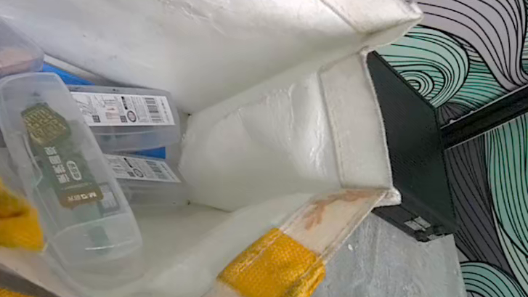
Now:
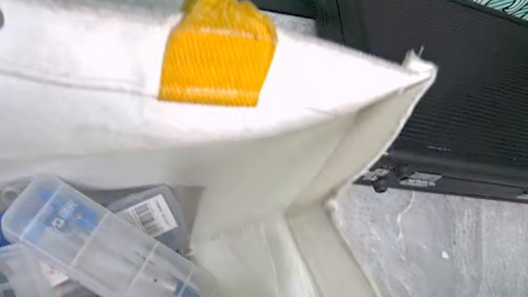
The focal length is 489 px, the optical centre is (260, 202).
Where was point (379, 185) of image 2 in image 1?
hidden
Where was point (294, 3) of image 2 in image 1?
hidden
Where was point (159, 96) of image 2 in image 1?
out of view
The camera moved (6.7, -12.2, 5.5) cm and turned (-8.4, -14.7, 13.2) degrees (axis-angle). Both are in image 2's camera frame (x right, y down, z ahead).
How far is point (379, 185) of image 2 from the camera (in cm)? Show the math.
In image 1: hidden, so can't triangulate
Depth ≈ 44.4 cm
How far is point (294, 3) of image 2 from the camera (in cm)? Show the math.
In image 1: hidden, so can't triangulate
Depth ≈ 52.5 cm
